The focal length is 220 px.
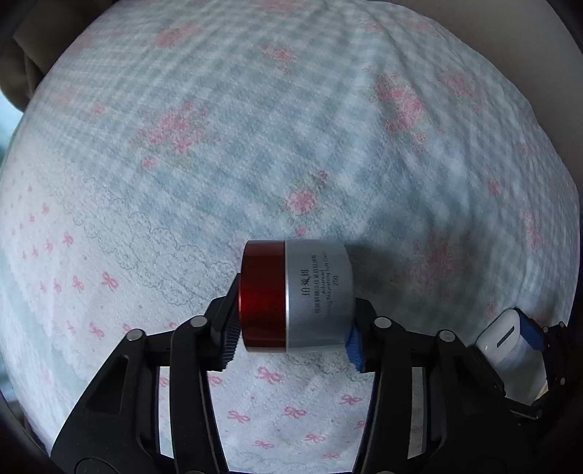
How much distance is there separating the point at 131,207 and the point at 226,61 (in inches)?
4.82

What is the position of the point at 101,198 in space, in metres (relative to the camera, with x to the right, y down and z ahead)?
(-0.135, -0.018, 0.116)

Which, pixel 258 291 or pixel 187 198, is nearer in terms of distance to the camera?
pixel 258 291

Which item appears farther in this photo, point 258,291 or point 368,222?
point 368,222

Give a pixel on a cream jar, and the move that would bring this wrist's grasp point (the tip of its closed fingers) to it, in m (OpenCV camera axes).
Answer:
(296, 295), offset (0.002, -0.008, -0.049)

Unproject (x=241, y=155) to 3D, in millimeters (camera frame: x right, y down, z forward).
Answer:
(-28, -38, 122)

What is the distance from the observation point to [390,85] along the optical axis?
12.5 centimetres

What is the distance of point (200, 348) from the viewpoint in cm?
6.7

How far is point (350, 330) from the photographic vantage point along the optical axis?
0.274 ft

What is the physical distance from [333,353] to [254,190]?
0.349ft

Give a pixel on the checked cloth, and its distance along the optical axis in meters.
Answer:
(255, 127), 0.123 meters

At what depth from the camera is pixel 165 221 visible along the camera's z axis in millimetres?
117

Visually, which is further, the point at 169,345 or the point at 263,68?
the point at 263,68

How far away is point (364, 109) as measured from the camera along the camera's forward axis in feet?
0.405

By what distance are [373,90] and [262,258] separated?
127 mm

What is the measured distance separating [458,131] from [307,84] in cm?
12.0

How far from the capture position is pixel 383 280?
0.121 metres

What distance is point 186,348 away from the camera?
0.199 feet

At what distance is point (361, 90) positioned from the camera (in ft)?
0.410
